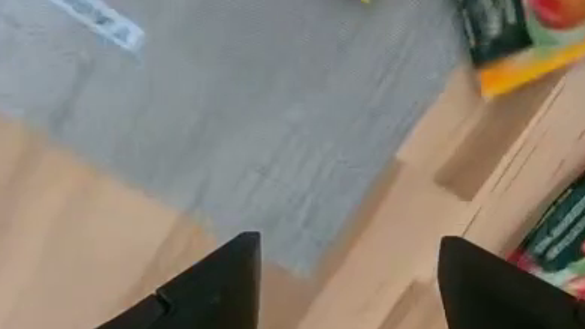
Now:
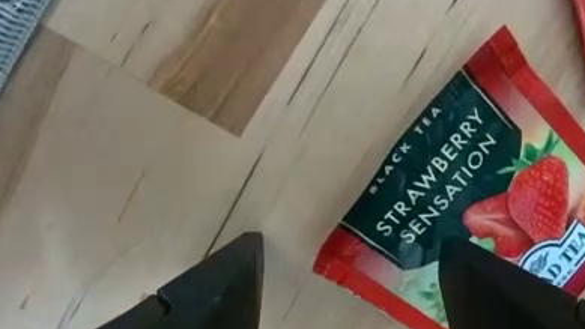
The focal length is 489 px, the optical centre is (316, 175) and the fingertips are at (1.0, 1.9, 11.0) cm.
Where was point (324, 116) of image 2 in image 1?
[511, 192]
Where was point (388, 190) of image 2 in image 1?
[541, 231]
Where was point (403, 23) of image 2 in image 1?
[554, 147]
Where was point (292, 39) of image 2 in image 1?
[499, 156]
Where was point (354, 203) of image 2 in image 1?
[523, 237]
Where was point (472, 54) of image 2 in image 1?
out of view
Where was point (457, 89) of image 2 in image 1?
[581, 180]
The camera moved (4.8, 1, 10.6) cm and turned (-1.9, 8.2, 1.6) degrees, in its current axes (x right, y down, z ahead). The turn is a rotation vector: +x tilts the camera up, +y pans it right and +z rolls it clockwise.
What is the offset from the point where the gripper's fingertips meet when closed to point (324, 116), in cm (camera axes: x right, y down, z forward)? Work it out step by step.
Match in image 1: (511, 192)
Lens distortion: small
With the camera's turn undone = (511, 192) rotated by (1.9, -8.2, -1.6) degrees = (434, 171)
Shift in x = 434 − 324 = 110 px
Pixels from centre = 434 − 316 = 118 px
Depth = (focal length × move right − pixels from centre × move ahead) / shift = (489 × 4.8 − 118 × 10.6) / 110 = (2347.2 − 1250.8) / 110 = 1096.4 / 110 = 10.0 cm
Right of the camera = (x − centre x) × depth / focal length = (324 − 316) × 10.0 / 489 = 0.2 cm
Down from the camera = (y − centre y) × depth / focal length = (116 − 175) × 10.0 / 489 = -1.2 cm
From the fingertips = (right, down, depth) − fingertips = (0.2, -1.2, 10.0) − (1.0, 1.9, 11.0) = (-0.8, -3.1, -1.0) cm
Would closing now pinch that exact spot? no
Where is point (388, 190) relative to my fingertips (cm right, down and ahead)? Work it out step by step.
Match in image 1: (541, 231)
Lens distortion: small
With the camera's turn undone = (541, 231) rotated by (1.9, -8.2, -1.6) degrees = (462, 207)
Shift in x = 462 − 388 = 74 px
Pixels from centre = 462 − 316 = 146 px
Depth = (focal length × move right − pixels from centre × move ahead) / shift = (489 × 4.8 − 146 × 10.6) / 74 = (2347.2 − 1547.6) / 74 = 799.6 / 74 = 10.8 cm
Right of the camera = (x − centre x) × depth / focal length = (388 − 316) × 10.8 / 489 = 1.6 cm
Down from the camera = (y − centre y) × depth / focal length = (190 − 175) × 10.8 / 489 = 0.3 cm
From the fingertips = (right, down, depth) − fingertips = (1.6, 0.3, 10.8) − (1.0, 1.9, 11.0) = (0.6, -1.6, -0.2) cm
Would closing now pinch that exact spot? maybe
